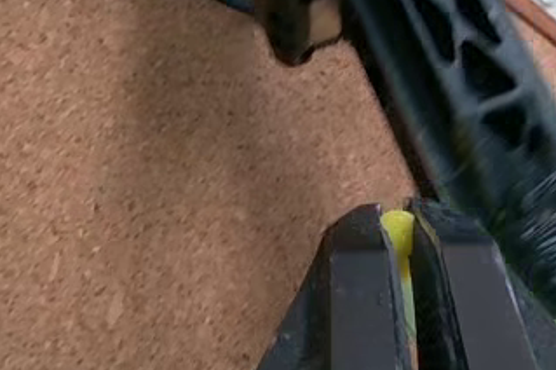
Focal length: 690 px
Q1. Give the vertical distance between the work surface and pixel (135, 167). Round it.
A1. It's 0 centimeters up.

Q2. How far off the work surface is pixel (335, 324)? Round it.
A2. It's 11 centimeters up.

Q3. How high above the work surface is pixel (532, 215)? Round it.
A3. Its height is 10 centimeters.

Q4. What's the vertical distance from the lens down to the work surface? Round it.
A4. The camera is at 16 centimeters.

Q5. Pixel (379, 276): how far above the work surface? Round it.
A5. It's 11 centimeters up.

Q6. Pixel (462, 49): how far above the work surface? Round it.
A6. It's 10 centimeters up.

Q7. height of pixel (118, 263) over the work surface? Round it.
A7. It's 0 centimeters up.

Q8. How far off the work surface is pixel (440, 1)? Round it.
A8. It's 10 centimeters up.

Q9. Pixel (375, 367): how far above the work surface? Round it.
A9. Its height is 11 centimeters.

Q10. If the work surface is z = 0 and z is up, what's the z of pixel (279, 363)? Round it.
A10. It's 10 centimeters up.

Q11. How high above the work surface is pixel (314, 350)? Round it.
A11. Its height is 10 centimeters.

